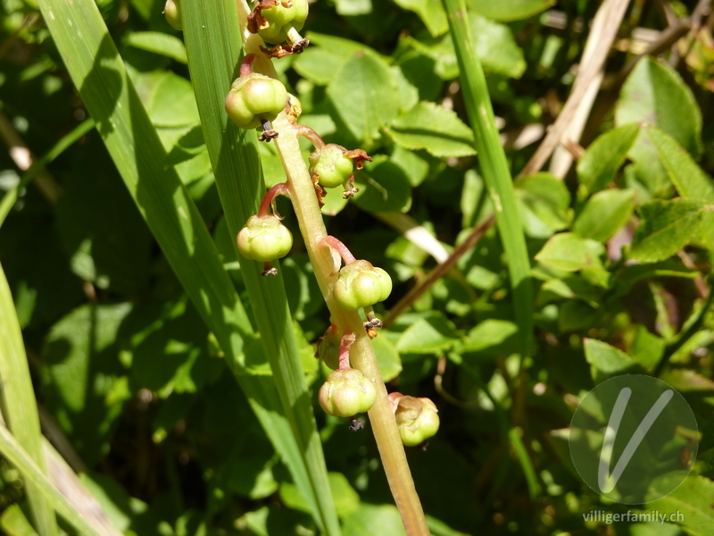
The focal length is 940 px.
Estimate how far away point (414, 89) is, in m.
0.106
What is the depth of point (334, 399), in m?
0.075
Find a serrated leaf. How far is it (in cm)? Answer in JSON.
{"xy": [660, 105], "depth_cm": 11.3}
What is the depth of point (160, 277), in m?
0.118
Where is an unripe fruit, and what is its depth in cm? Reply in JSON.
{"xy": [255, 100], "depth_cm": 7.0}
